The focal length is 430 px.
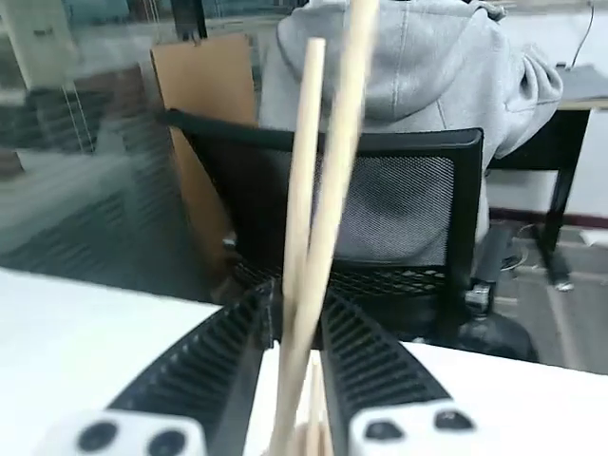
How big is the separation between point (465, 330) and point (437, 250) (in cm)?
20.0

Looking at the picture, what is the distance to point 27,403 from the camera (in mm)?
392

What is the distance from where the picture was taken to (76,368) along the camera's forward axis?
1.402ft

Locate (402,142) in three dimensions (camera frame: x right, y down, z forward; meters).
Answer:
(0.115, -0.111, 0.549)

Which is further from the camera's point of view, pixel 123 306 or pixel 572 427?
pixel 123 306

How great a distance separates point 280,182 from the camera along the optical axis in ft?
2.229

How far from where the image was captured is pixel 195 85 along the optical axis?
4.004ft

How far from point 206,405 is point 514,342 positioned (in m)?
0.848

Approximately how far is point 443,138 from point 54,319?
50.9cm

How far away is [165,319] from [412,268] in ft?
1.350

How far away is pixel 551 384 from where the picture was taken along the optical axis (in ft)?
1.267

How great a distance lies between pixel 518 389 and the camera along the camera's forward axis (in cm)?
38.4

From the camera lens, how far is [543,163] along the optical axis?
1724mm

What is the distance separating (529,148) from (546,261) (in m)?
0.472

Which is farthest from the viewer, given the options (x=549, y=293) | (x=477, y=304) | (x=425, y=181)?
(x=549, y=293)

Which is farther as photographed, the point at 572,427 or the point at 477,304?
the point at 477,304

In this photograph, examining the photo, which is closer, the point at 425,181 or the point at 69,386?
the point at 69,386

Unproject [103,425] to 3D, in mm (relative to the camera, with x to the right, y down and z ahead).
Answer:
(-36, 33, 73)

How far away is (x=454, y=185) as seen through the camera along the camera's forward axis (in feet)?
1.916

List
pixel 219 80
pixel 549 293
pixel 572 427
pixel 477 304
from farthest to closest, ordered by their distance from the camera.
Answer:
pixel 549 293 > pixel 219 80 > pixel 477 304 > pixel 572 427

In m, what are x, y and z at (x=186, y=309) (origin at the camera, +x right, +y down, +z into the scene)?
(-0.146, 0.094, 0.498)

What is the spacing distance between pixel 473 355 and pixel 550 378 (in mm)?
67

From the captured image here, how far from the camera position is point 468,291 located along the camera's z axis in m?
0.720
